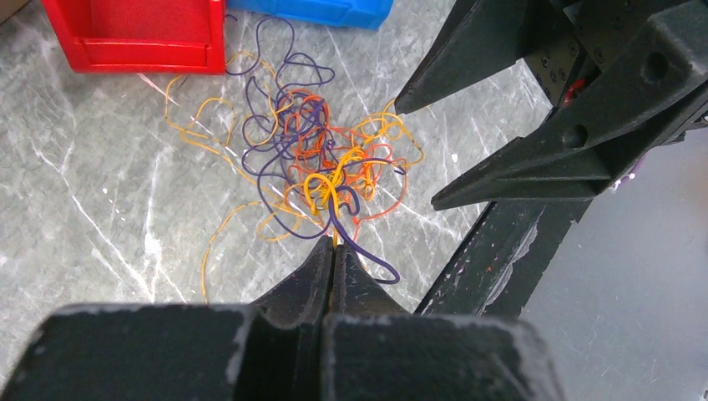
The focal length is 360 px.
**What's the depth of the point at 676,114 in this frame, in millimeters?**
About 110 mm.

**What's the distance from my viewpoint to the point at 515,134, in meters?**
About 0.474 m.

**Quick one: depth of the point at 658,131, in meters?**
About 0.119 m.

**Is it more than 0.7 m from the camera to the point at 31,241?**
No.

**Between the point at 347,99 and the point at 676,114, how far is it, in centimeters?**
About 32.0 cm.

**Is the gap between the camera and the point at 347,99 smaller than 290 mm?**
No.

